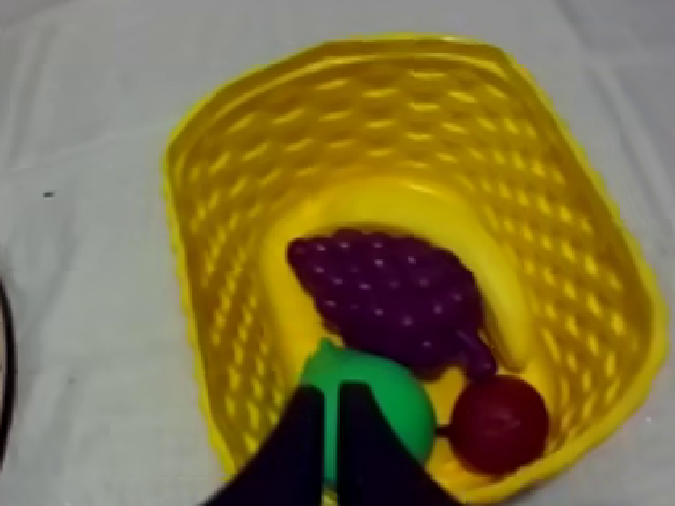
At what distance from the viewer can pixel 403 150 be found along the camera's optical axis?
35.6 centimetres

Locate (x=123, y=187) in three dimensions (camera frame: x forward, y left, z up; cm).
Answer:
(41.0, 14.7, 4.5)

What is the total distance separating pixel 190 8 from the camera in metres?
0.502

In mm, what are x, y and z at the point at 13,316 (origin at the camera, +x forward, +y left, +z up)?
(370, 212, -41)

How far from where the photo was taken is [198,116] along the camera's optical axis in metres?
0.286

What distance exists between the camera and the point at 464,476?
277 millimetres

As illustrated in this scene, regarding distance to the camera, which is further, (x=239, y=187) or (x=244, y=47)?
(x=244, y=47)

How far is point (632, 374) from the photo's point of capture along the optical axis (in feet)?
0.726

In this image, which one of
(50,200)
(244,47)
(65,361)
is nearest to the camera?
(65,361)

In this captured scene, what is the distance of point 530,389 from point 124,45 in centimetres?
42.0

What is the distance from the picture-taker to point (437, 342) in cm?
27.9

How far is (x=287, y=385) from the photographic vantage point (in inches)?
12.25

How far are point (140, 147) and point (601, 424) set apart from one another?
354mm

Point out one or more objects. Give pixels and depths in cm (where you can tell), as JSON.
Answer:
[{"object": "banana", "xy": [503, 295], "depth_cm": 31.7}, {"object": "pear", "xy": [403, 406]}]

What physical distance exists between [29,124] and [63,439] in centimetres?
26.7

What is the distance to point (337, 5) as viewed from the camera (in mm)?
479

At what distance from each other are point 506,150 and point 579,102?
12.5 centimetres

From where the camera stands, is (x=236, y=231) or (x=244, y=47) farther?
(x=244, y=47)
